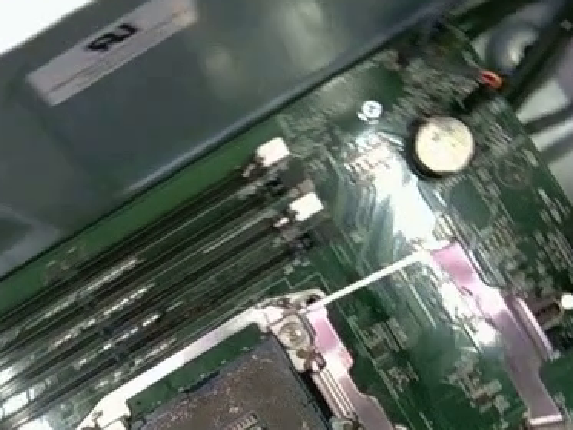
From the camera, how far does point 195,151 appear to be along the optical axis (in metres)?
0.208

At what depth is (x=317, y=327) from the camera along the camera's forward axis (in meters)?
0.202

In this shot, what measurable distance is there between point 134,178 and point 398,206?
3.61 inches

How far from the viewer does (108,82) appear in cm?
11.4

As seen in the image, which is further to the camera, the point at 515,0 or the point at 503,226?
the point at 515,0

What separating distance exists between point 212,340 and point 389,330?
62mm

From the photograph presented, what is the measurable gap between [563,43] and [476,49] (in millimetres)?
29

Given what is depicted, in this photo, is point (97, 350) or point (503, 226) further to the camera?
point (503, 226)

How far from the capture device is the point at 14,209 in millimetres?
150

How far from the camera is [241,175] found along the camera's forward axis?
0.687 ft

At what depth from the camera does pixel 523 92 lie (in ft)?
0.792

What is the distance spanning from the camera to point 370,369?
0.212 metres

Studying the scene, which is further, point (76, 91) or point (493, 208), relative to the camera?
point (493, 208)

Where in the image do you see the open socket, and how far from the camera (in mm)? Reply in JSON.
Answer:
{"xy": [231, 403], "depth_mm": 201}

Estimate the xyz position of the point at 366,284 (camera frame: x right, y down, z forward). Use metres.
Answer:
(0.027, 0.025, 0.215)

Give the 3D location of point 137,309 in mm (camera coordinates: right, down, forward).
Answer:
(-50, 32, 201)

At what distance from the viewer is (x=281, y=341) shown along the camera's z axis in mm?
203

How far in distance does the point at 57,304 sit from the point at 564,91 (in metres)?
0.205
